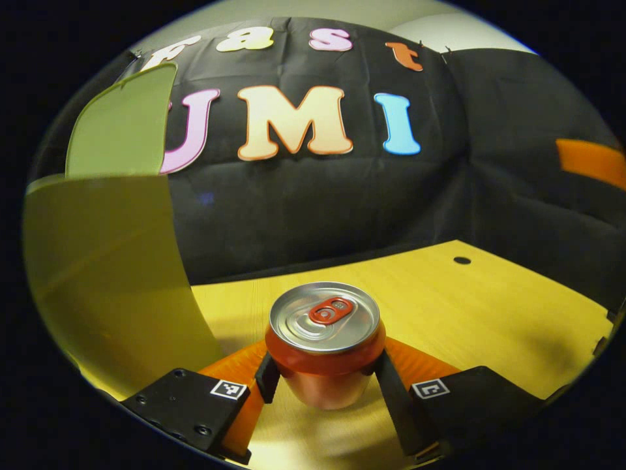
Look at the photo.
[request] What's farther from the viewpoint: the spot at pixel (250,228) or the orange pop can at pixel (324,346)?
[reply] The spot at pixel (250,228)
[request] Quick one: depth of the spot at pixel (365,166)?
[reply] About 0.583 metres
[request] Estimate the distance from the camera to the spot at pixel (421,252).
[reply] About 0.561 metres
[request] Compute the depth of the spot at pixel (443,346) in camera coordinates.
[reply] About 0.222 metres
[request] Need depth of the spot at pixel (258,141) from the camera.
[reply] About 0.501 metres
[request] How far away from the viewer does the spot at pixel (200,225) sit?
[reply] About 0.526 metres
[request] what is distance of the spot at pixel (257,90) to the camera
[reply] About 0.453 metres
